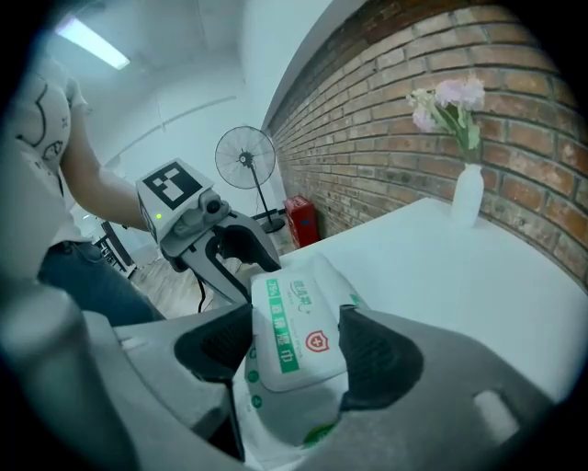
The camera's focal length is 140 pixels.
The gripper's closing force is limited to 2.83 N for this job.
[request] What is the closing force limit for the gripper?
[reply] 2.83 N
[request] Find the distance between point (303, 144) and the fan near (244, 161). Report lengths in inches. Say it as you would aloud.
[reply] Thirty-seven inches.
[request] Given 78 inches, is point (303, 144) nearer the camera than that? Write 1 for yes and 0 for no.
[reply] 1
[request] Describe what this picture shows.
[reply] Two grippers are at a soft white pack with green printing by a white table, with a person on the left, a standing fan in the background, and a vase of flowers near a brick wall.
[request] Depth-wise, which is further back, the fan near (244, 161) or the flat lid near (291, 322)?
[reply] The fan.
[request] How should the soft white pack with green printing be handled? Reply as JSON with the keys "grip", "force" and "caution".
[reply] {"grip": "hold it by its opposite sides", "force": "gentle", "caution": "avoid squeezing hard, as the soft packaging can deform"}
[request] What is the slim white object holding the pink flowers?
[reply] A vase
